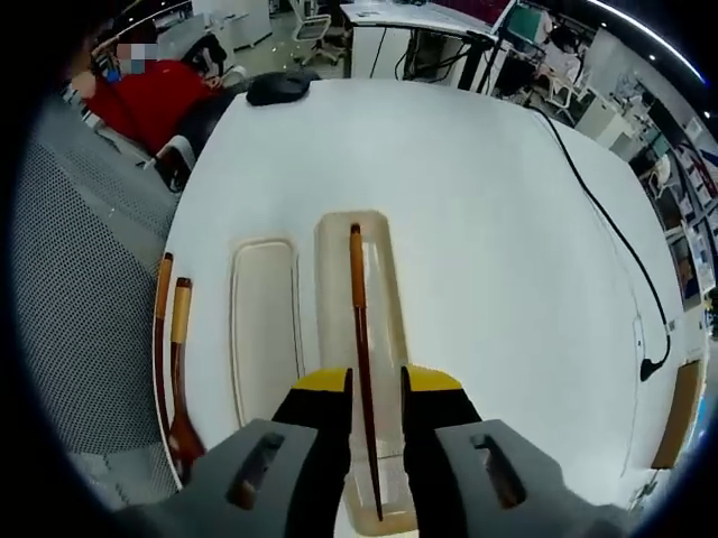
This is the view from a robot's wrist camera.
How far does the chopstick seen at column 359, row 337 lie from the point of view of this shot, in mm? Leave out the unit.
151
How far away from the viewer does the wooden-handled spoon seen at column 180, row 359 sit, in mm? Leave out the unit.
130
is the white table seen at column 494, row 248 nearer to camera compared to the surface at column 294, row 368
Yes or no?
no
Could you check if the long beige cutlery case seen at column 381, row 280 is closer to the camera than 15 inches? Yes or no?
yes
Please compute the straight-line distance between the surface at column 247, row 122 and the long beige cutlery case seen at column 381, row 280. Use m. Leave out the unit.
0.278
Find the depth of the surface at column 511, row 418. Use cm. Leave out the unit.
13.5
